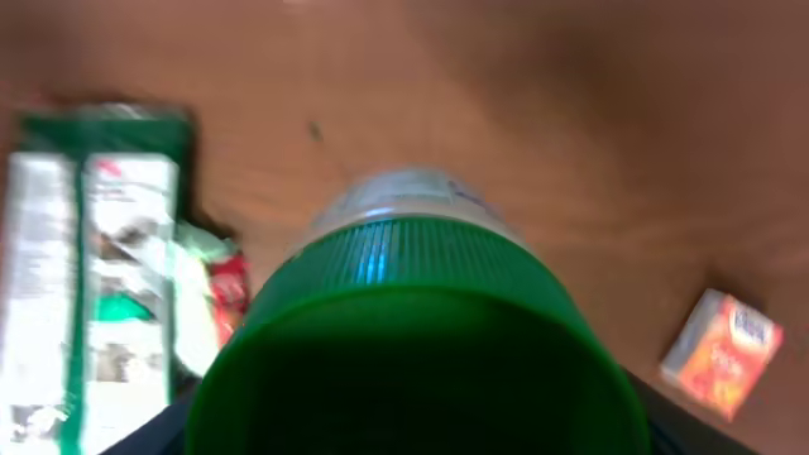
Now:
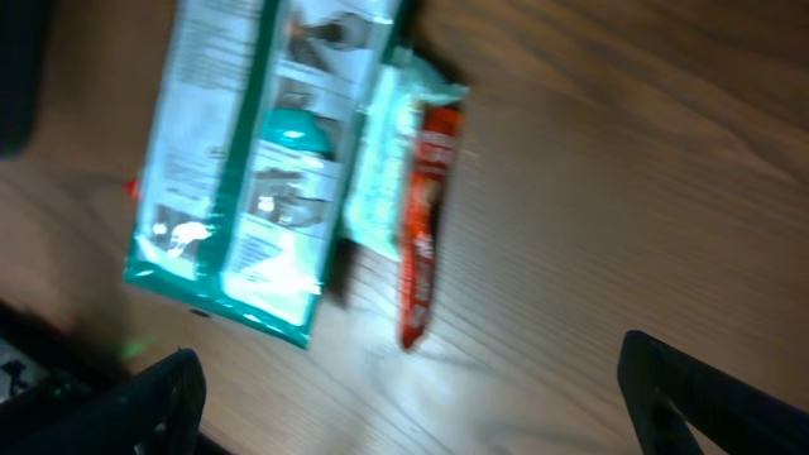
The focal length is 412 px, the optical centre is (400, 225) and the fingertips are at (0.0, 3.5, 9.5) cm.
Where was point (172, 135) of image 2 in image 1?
[17, 345]
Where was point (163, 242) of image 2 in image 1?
[22, 438]
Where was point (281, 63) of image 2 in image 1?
[94, 263]
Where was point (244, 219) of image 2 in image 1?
[94, 389]
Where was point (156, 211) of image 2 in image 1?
[11, 413]
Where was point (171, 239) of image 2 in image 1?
[29, 432]
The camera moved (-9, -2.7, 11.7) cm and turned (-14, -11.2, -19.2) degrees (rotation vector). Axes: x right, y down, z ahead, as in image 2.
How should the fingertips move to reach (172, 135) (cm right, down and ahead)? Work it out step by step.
Same point in image 1: (17, 345)
Lens distortion: small, but there's too little parallax to triangulate reliably
Estimated depth ~ 25.7 cm
Right of the camera ~ -14.4 cm
Down from the camera ~ -5.7 cm
From the fingertips = (right, down, depth) - fingertips = (-14.4, -5.7, 25.7) - (0.0, 3.5, 9.5) = (-14.4, -9.2, 16.2) cm
Is that point where the fingertips would close? no
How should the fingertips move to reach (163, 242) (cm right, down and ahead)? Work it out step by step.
Same point in image 1: (22, 438)
Lens distortion: small
Without the rotation = (22, 438) rotated by (14, 11.2, 19.2) degrees = (139, 209)
Shift in y = 209 - 242 = -33 px
Pixels from centre = 209 - 225 = -16 px
Depth = (focal length * move down - pixels from centre * move ahead) / shift = (412 * (-2.7) - (-16) * 11.7) / (-33) = (-1112.4 - (-187.2)) / (-33) = -925.2 / (-33) = 28.0 cm
Right of the camera ~ -16.3 cm
Down from the camera ~ 1.1 cm
From the fingertips = (right, down, depth) - fingertips = (-16.3, 1.1, 28.0) - (0.0, 3.5, 9.5) = (-16.3, -2.4, 18.5) cm
Is that point where the fingertips would close? no
